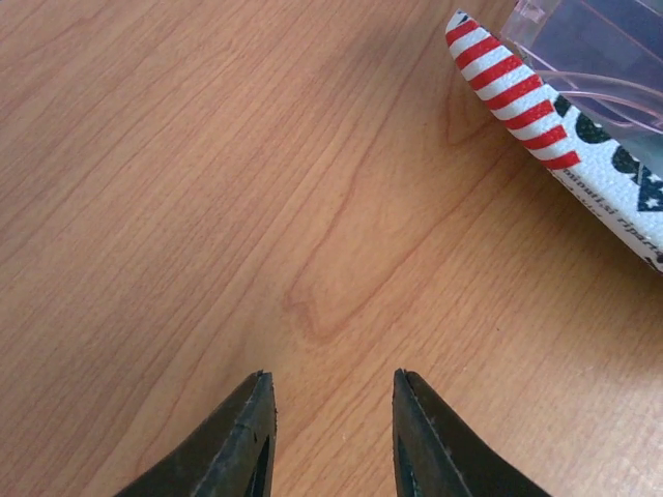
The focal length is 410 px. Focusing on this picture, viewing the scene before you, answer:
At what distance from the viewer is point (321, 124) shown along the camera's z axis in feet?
0.537

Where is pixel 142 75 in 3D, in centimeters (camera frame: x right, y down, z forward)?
(-7.9, -7.4, 17.1)

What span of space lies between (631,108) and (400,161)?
93 millimetres

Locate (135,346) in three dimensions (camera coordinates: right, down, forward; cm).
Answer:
(-6.9, 3.5, 14.4)

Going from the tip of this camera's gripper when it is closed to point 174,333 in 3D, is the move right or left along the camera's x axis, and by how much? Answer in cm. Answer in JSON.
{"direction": "left", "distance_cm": 5.6}

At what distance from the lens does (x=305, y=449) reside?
13.5 centimetres

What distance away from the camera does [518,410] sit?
137 millimetres

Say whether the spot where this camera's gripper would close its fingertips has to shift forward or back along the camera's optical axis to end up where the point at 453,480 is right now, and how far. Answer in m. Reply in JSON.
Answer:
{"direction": "back", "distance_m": 0.039}

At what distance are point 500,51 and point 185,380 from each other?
15.0cm

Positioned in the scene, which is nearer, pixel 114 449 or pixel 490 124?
pixel 114 449

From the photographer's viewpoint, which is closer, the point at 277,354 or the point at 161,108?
the point at 277,354

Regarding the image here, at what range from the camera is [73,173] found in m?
0.160

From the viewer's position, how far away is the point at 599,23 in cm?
16.8

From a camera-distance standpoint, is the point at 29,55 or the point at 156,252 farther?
the point at 29,55

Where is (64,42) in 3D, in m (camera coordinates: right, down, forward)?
(-0.115, -0.090, 0.175)

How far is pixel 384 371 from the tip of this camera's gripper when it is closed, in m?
0.050

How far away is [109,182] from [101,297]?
0.046 m

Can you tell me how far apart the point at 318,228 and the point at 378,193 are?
0.089ft

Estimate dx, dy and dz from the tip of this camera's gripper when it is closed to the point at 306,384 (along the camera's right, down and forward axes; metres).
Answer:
(-0.009, 0.012, 0.045)

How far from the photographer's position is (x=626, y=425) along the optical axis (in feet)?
0.445

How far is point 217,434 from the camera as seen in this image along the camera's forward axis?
2.56 inches

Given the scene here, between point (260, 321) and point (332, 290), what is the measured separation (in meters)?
0.028

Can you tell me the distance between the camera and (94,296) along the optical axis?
0.487 ft

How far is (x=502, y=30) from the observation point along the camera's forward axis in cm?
17.0

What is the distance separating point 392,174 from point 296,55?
67 mm
